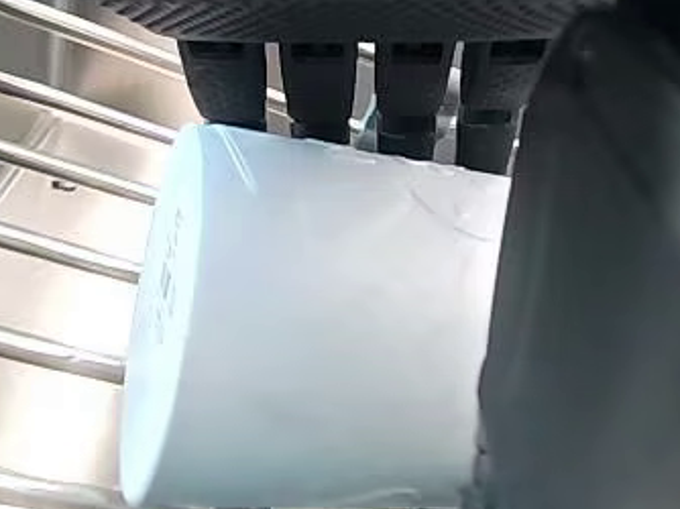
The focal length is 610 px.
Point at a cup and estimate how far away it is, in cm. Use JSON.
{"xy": [312, 312], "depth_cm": 8.6}
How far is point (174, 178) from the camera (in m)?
0.103
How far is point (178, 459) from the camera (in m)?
0.086
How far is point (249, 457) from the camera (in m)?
0.087
